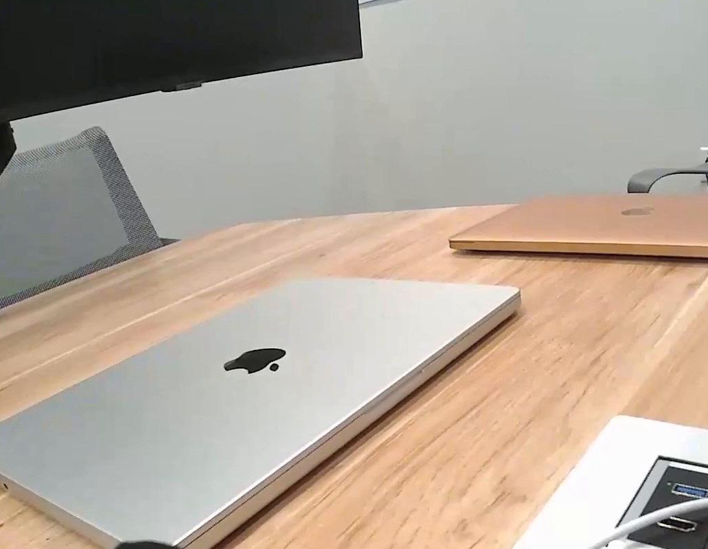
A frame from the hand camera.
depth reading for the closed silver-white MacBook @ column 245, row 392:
379 mm
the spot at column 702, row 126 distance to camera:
2151 mm
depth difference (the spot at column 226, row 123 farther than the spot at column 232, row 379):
2141 mm
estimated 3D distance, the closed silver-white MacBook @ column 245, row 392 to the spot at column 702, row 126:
2218 mm
